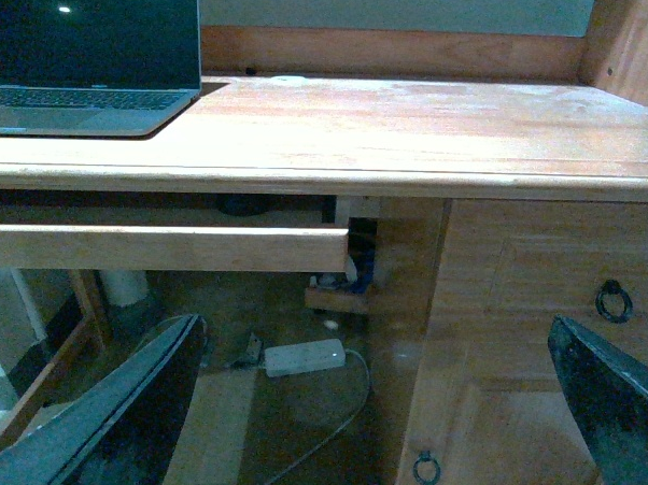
Q1. How far do I shift left or right to line up with the mouse at (247, 204)? Give it in metres.
A1. 0.087 metres to the left to line up with the mouse at (247, 204).

Q2. Report the depth value at the mouse at (247, 204). Give it in metres.
A2. About 0.394 metres from the camera.

